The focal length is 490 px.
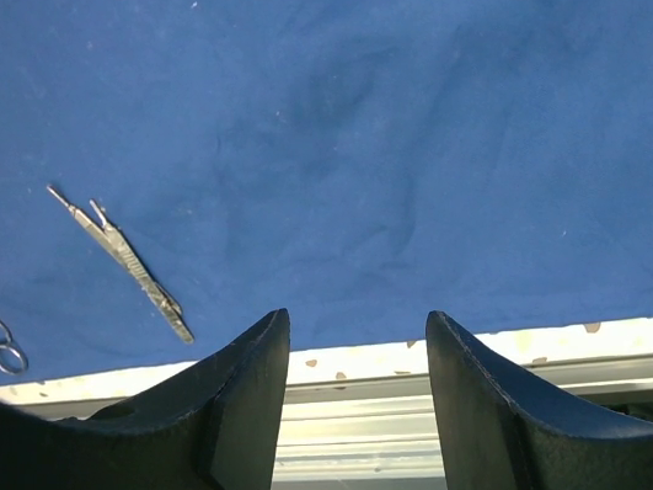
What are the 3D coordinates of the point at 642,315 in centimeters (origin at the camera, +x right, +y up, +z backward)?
(19.0, -4.2, -27.4)

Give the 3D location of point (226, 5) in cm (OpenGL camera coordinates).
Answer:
(-5.1, 12.2, -25.5)

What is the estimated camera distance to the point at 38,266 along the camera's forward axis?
363mm

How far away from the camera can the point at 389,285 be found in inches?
12.33

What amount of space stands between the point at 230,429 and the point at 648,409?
1.110 feet

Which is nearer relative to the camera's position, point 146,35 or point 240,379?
point 240,379

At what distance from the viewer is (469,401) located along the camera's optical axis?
0.089 meters

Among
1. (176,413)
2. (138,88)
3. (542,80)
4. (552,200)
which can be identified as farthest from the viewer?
(138,88)

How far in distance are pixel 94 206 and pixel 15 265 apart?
9.7 centimetres

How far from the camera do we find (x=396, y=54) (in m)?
0.245

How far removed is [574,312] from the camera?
28.6cm

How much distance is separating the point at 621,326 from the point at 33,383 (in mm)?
482

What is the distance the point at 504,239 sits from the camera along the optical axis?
0.280 m

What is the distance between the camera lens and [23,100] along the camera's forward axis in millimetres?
306

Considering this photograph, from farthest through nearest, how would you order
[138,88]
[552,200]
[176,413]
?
[138,88] → [552,200] → [176,413]

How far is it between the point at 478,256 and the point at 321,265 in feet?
0.329

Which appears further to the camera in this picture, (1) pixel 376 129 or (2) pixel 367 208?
(2) pixel 367 208

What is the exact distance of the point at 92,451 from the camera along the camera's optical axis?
47 millimetres

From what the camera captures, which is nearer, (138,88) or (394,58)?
(394,58)

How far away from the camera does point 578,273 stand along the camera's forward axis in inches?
10.88

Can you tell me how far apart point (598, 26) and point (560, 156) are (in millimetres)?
64

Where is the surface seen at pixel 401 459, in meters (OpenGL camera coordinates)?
(0.062, -0.178, -0.389)

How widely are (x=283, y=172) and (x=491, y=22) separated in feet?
0.448
